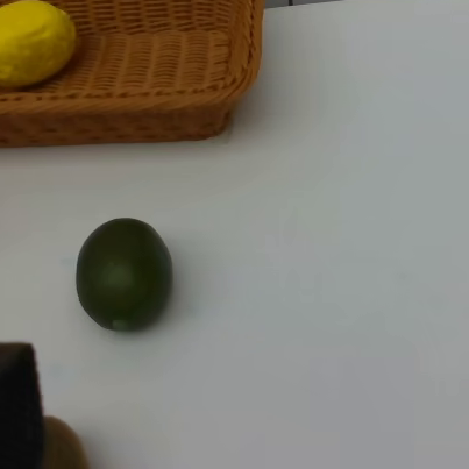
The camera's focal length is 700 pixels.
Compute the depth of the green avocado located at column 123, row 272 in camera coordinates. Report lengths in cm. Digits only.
40.9
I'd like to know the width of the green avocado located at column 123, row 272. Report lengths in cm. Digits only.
5.7
